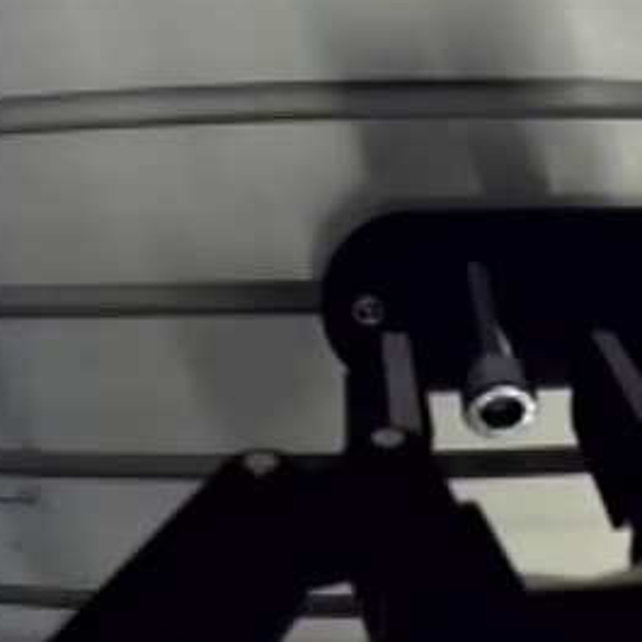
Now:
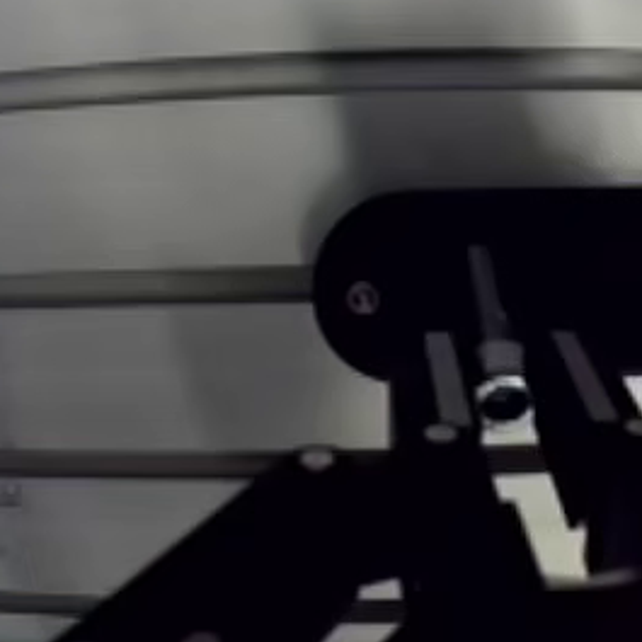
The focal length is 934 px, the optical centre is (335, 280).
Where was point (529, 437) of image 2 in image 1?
[532, 441]
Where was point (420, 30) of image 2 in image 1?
[424, 61]
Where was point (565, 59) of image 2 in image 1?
[565, 88]
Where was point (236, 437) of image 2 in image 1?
[246, 440]
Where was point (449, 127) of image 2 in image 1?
[451, 152]
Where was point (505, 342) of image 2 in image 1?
[502, 354]
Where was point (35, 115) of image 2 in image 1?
[58, 136]
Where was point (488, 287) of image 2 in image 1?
[485, 304]
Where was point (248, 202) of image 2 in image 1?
[261, 221]
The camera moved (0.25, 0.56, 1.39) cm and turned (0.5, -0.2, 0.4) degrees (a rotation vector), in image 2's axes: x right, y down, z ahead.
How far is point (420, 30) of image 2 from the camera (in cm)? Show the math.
Same point in image 1: (424, 61)
Lens distortion: too large to triangulate
Depth by eye ≈ 20.0 cm
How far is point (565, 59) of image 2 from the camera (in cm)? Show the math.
Same point in image 1: (565, 88)
Lens distortion: too large to triangulate
Depth by eye ≈ 20.8 cm
